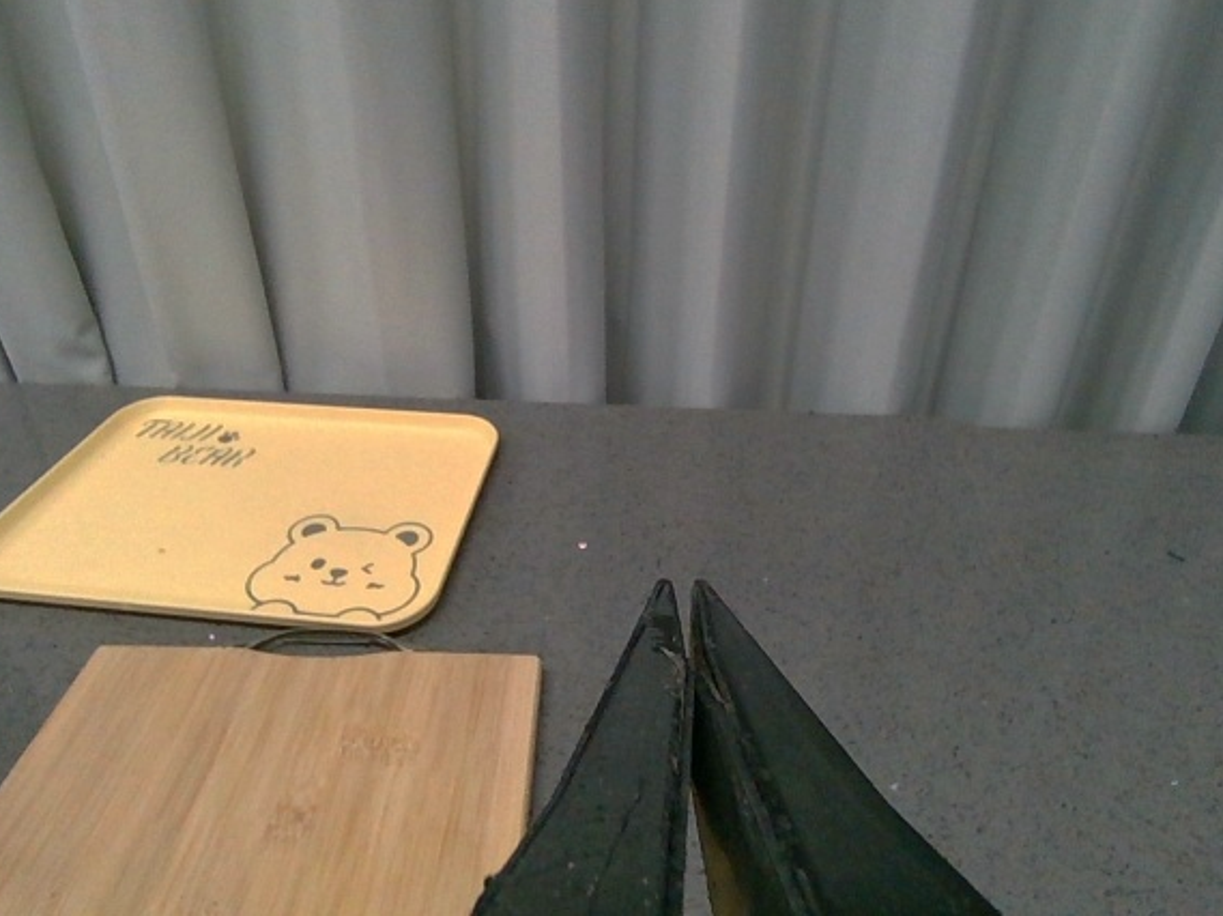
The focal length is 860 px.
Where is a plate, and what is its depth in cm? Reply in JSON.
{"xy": [216, 508], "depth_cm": 57.7}
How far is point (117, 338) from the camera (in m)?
0.711
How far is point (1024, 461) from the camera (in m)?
0.640
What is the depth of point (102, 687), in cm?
43.1
